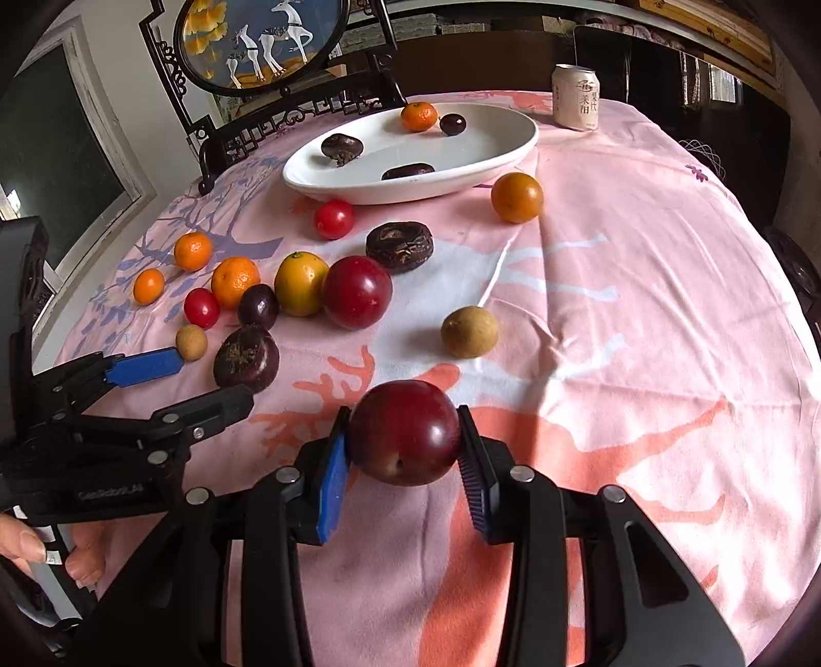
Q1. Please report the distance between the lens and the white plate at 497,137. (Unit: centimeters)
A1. Approx. 27.9 cm.

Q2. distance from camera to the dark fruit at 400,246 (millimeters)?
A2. Approx. 178 mm.

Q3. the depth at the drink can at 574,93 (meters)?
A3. Approx. 0.263 m.

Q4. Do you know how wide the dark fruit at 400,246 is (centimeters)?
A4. Approx. 4.1 cm.

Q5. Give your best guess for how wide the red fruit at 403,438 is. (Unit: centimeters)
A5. Approx. 3.8 cm.

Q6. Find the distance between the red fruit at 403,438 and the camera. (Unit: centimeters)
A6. Approx. 9.4 cm.

